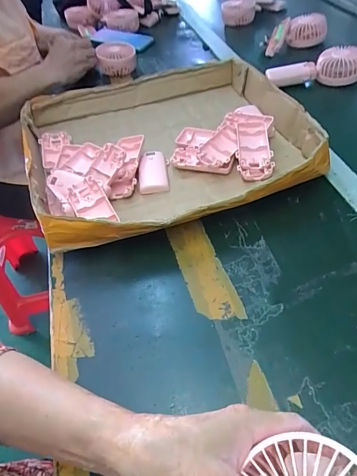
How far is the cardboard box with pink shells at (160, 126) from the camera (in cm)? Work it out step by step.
Edges: (30, 196), (326, 132)
Real span: about 47.3 cm
Apparent span = sqrt((326 - 30)^2 + (196 - 132)^2) = 303 px
Focal length: about 370 px
Distance = focal length * real span / apparent span = 370 * 47.3 / 303 = 57.8 cm
